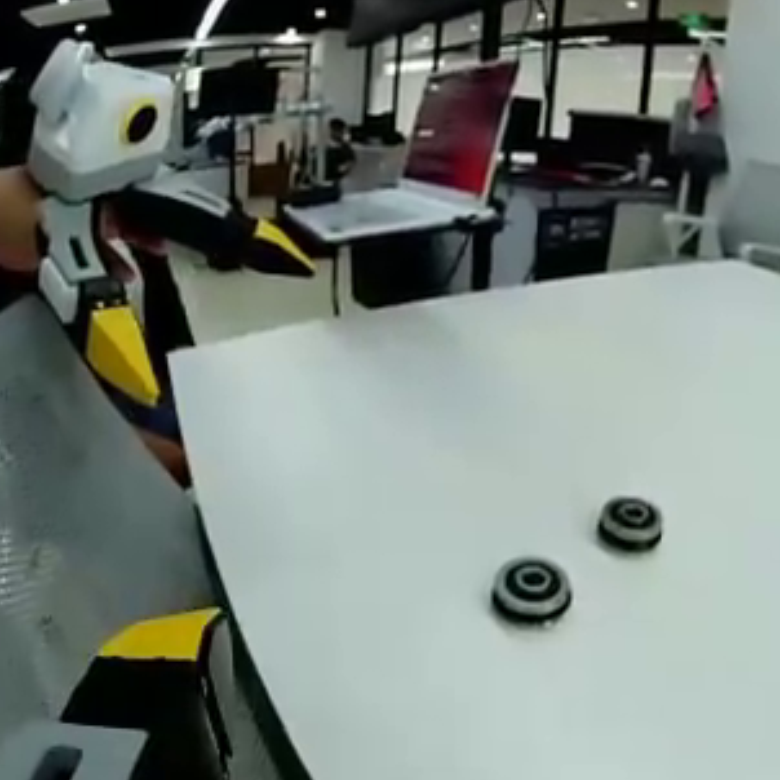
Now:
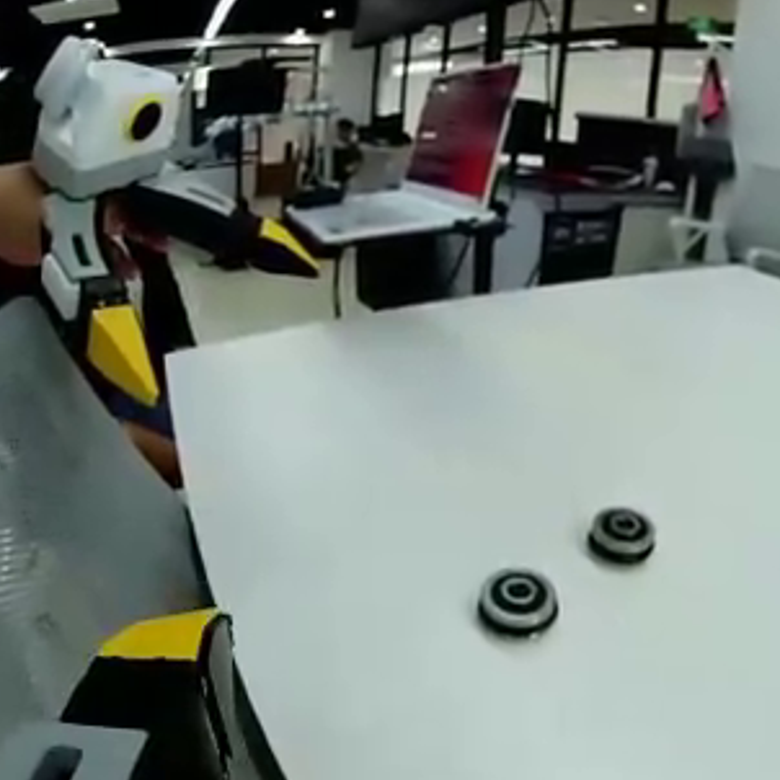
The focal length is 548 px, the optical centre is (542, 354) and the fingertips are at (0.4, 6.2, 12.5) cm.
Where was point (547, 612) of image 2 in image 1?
[561, 600]
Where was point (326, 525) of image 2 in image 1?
[334, 520]
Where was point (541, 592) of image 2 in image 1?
[554, 580]
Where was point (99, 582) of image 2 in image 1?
[104, 580]
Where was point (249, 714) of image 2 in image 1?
[266, 708]
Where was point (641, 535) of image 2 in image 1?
[650, 523]
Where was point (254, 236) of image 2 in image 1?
[249, 237]
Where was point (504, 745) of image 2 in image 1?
[520, 733]
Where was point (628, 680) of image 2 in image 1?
[641, 667]
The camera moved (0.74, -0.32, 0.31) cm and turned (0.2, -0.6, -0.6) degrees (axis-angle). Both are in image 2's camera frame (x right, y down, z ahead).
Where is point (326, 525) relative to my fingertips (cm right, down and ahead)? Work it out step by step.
In image 1: (334, 520)
Lens distortion: too large to triangulate
Depth by eye ≈ 32.9 cm
Right of the camera ≈ -14.2 cm
Down from the camera ≈ 11.3 cm
From the fingertips = (right, down, depth) - fingertips = (-14.2, 11.3, 32.9) - (0.4, 6.2, 12.5) = (-14.6, 5.1, 20.4) cm
Between the fingers? no
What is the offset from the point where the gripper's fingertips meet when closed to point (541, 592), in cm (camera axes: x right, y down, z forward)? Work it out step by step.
In image 1: (554, 580)
Lens distortion: too large to triangulate
Depth by eye ≈ 28.0 cm
Right of the camera ≈ -0.1 cm
Down from the camera ≈ 13.0 cm
From the fingertips = (right, down, depth) - fingertips = (-0.1, 13.0, 28.0) - (0.4, 6.2, 12.5) = (-0.5, 6.8, 15.5) cm
Between the fingers? no
